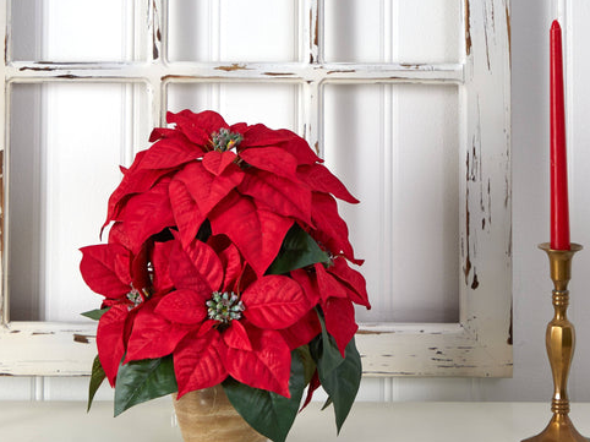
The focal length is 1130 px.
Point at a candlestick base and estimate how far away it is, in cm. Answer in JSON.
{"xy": [560, 360], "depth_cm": 123.9}
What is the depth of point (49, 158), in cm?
150.9
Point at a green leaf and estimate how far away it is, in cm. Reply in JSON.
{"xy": [338, 374], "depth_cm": 118.6}
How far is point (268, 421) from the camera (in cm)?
112.4
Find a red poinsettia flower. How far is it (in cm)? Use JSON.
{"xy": [228, 272], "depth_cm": 113.7}
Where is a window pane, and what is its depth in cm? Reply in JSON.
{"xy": [61, 189], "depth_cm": 150.6}
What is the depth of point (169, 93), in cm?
149.4
